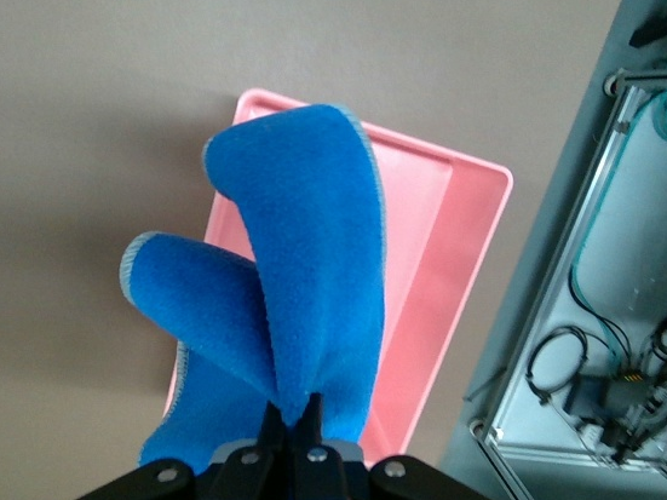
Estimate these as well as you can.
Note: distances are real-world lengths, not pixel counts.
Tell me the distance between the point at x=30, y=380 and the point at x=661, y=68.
1482 mm.
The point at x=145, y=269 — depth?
180 mm.
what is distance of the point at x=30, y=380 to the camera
489 mm.
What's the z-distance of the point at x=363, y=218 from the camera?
182 mm.
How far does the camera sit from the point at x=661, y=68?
1191 mm.
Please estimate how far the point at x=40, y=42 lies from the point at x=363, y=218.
375 mm.
